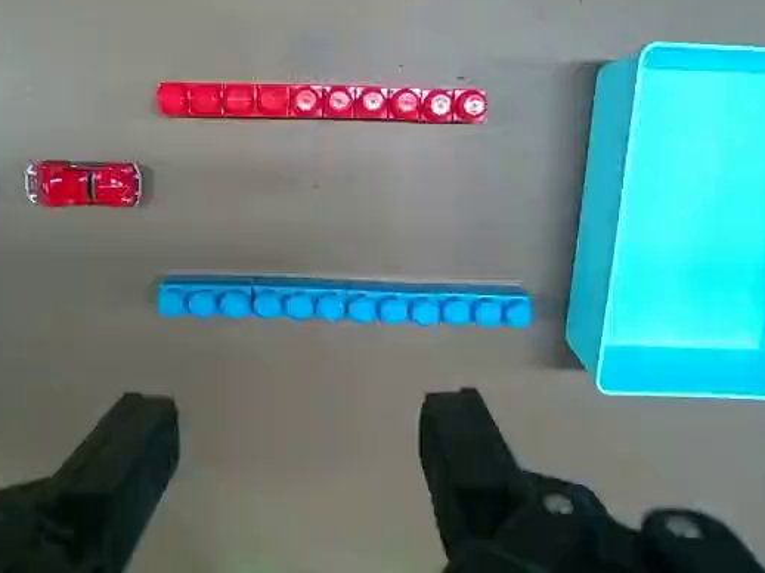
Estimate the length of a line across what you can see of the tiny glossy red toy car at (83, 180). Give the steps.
Real size ≈ 4.1 cm
Edge pixels: (83, 163), (83, 204)
Size in pixels = 204 - 163 = 41 px
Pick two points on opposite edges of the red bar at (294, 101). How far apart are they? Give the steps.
Real size ≈ 30.8 cm
Edge pixels: (157, 98), (486, 106)
Size in pixels = √((486 - 157)² + (106 - 98)²) = 329 px
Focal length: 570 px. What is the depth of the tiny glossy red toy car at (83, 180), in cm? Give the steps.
Depth = focal length · real size / size in pixels = 570 · 4.1 / 41 = 57.0 cm
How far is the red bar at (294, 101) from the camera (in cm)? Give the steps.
Depth = focal length · real size / size in pixels = 570 · 30.8 / 329 = 53.4 cm
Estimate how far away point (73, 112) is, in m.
0.579
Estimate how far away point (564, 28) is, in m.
0.573
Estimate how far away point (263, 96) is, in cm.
53.2
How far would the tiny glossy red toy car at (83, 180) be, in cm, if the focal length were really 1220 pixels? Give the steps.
Depth = focal length · real size / size in pixels = 1220 · 4.1 / 41 = 122.0 cm
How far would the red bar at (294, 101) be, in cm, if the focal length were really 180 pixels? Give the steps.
Depth = focal length · real size / size in pixels = 180 · 30.8 / 329 = 16.9 cm
